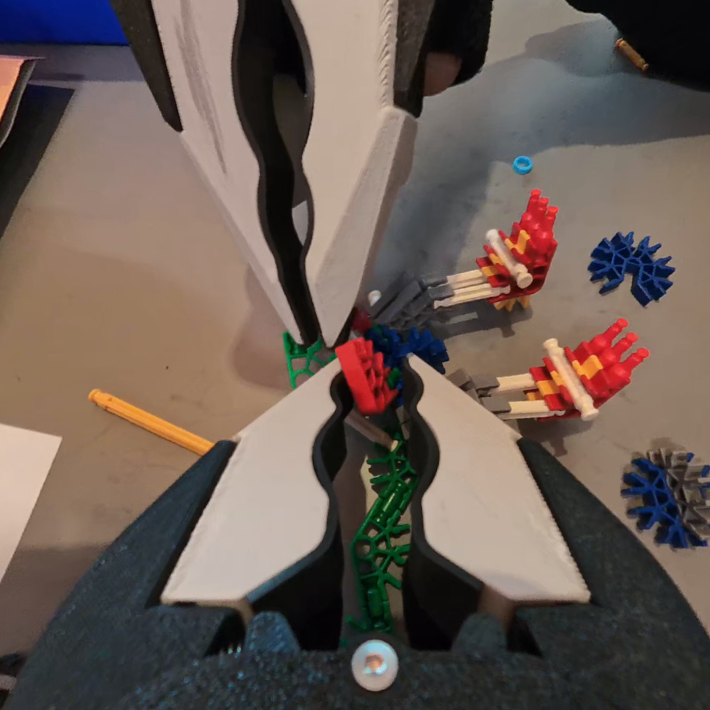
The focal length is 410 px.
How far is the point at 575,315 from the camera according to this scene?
0.19 metres

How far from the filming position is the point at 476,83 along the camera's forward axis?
0.25 meters

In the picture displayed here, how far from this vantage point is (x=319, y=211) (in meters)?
0.11

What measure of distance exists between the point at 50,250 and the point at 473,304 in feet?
0.67

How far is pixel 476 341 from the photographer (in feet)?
0.60

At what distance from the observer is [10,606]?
14.9 cm

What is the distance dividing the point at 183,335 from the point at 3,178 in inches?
5.33

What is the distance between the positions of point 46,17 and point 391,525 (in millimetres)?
326

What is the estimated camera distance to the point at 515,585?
0.06 m

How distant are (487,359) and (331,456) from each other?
10.6 centimetres

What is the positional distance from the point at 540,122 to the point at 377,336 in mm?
179

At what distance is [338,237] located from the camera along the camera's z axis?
110 mm

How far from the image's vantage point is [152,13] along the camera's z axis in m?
0.11

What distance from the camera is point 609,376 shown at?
0.13m

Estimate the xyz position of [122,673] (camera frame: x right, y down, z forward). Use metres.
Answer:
(-0.030, 0.042, 0.052)

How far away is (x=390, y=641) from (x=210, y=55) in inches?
7.09

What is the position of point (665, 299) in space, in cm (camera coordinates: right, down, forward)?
(14.8, -2.6, 18.8)

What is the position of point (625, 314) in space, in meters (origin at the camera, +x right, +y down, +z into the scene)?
(0.127, -0.018, 0.185)
